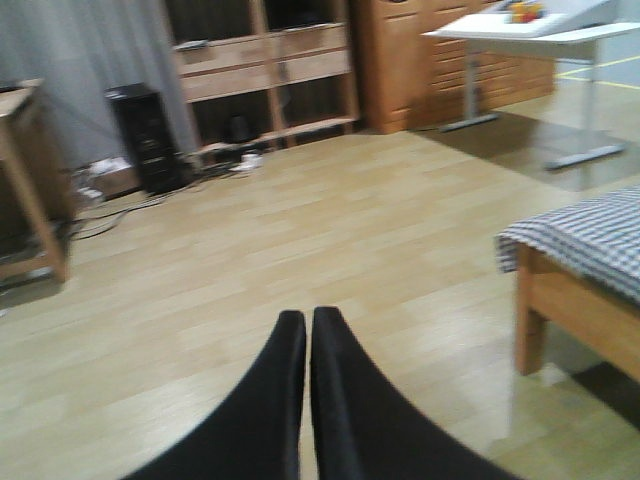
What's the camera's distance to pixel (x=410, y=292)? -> Roughly 1.46 meters.
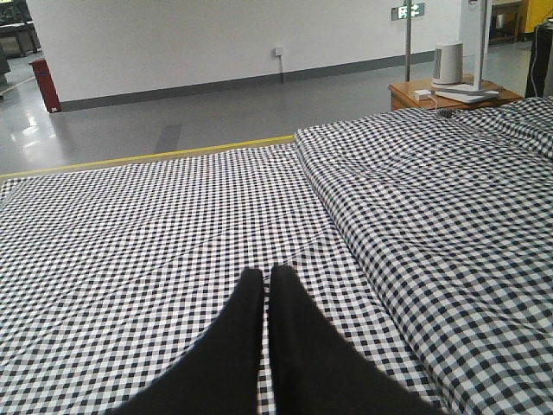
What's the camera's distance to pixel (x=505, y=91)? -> Roughly 1.75 meters.
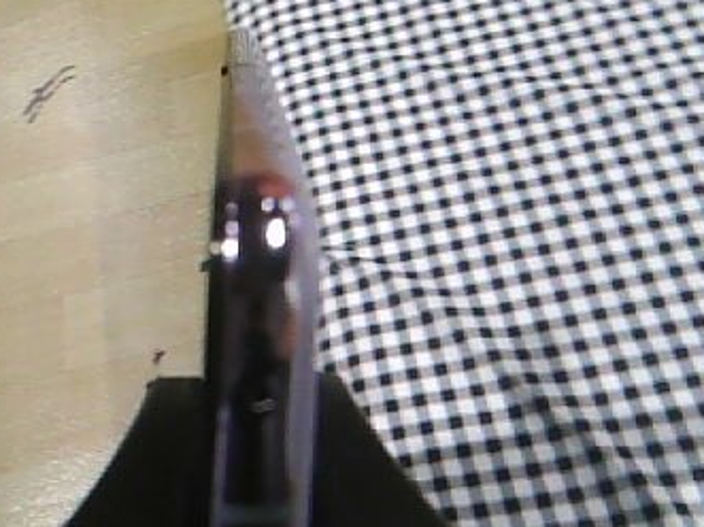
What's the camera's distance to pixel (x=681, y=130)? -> Roughly 0.85 meters.
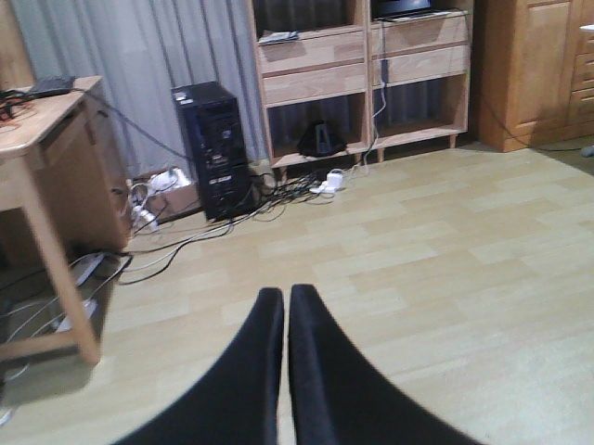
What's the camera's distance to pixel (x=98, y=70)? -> Roughly 2.55 meters.
